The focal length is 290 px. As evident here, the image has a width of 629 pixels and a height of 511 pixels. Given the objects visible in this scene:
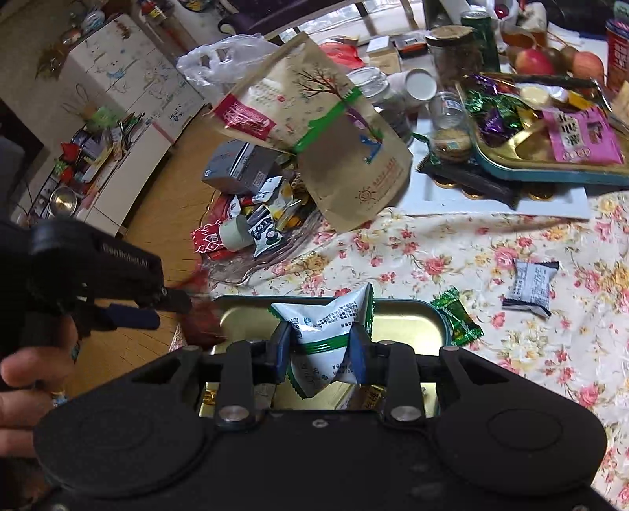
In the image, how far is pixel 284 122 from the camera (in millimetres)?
294

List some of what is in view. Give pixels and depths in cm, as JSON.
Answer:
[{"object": "gold tray", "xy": [409, 314], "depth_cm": 28.0}, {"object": "table", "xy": [491, 251], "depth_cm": 27.5}]

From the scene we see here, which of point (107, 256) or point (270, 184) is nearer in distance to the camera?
point (107, 256)

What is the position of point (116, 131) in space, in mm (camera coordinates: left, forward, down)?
(1370, 1463, -843)

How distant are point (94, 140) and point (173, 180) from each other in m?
0.882

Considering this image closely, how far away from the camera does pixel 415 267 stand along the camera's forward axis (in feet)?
1.008

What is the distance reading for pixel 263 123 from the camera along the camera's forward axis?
290mm

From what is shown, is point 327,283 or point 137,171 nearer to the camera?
point 327,283

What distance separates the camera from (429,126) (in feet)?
1.261

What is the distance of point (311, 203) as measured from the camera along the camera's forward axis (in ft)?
1.301

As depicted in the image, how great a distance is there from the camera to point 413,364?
0.079 metres

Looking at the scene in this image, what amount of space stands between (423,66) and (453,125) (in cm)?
24.3

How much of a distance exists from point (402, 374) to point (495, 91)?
0.376 m

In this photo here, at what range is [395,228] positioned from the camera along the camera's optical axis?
0.310 meters

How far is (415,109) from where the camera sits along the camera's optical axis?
409mm

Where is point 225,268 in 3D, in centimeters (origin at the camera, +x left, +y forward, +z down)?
(13.7, 40.5, 1.4)

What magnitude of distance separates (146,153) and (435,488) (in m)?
2.114

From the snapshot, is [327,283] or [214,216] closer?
[327,283]
